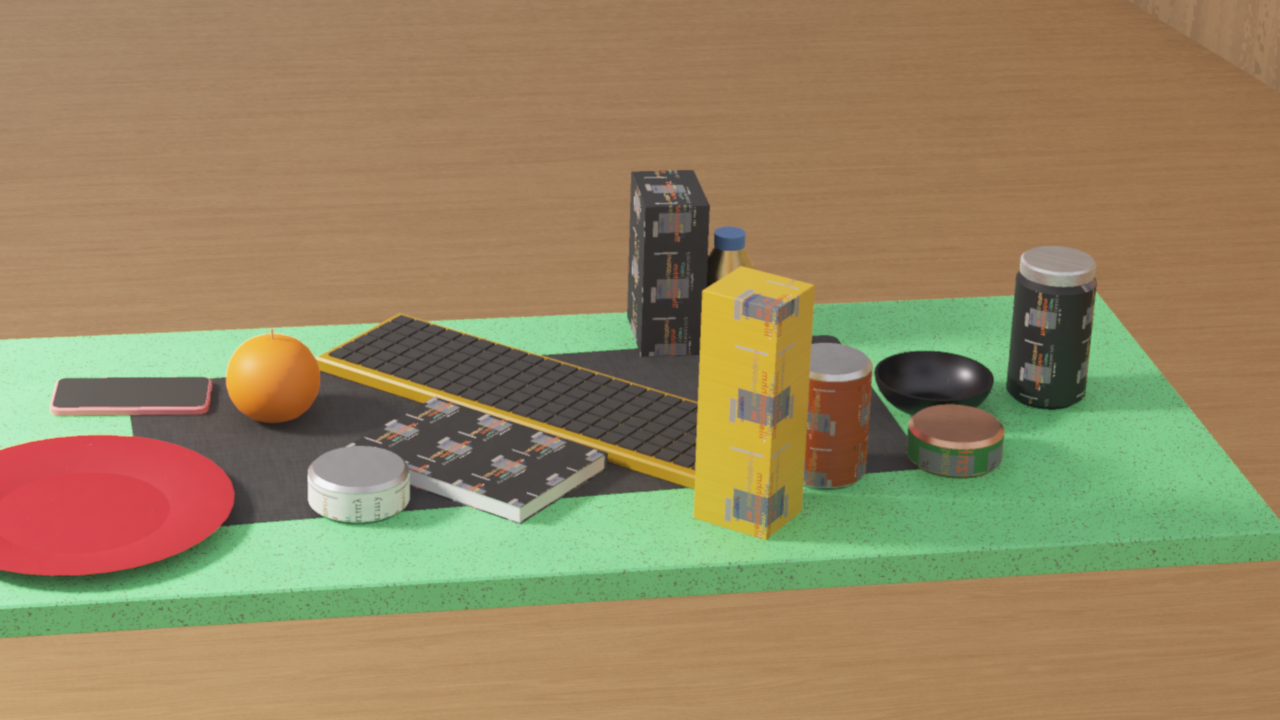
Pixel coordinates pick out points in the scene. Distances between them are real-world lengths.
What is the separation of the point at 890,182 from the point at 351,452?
2.94 metres

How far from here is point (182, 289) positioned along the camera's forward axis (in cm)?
467.1

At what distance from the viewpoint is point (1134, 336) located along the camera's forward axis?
4.60 metres

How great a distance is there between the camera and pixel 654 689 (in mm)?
3556

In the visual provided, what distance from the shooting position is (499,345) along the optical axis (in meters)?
2.65

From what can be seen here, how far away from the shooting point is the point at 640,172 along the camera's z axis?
2693 mm

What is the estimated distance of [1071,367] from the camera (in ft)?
8.45

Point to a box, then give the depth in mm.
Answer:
[753,401], 2305 mm

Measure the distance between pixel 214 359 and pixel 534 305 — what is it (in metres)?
2.02

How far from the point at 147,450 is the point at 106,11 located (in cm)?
374.2

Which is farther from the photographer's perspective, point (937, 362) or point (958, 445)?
point (937, 362)

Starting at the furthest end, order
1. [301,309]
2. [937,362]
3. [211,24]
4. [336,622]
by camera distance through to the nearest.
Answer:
[211,24] → [301,309] → [336,622] → [937,362]

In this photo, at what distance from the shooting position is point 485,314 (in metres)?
4.61

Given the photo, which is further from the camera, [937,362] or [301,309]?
[301,309]

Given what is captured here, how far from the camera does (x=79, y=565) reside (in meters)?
2.25

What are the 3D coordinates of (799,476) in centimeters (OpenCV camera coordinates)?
(13.5, 9.8, 237.6)

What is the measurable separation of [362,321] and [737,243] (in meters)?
1.99

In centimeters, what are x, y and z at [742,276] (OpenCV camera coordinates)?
(8.5, -6.9, 232.2)
